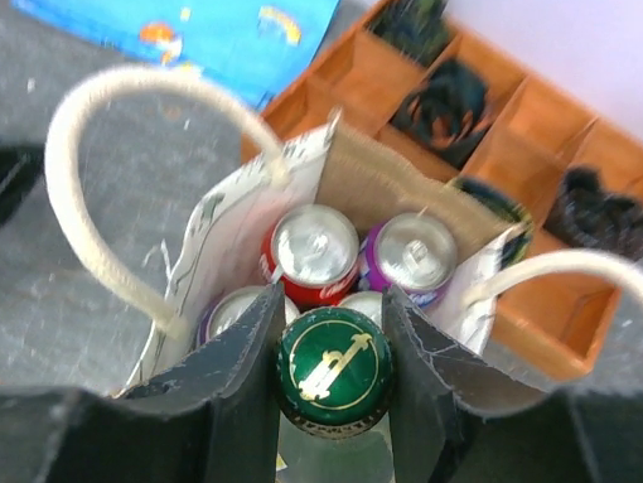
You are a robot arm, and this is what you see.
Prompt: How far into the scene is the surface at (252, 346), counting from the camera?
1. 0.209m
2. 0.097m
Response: 2.

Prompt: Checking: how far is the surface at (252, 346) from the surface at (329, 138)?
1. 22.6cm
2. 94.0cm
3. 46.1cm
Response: 1.

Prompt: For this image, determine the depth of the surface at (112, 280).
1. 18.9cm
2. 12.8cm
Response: 1.

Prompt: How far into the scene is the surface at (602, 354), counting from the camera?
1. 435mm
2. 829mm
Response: 1.

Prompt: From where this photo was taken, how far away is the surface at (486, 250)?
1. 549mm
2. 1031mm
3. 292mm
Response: 3.

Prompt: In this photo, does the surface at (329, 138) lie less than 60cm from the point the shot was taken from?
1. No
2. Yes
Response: 2.

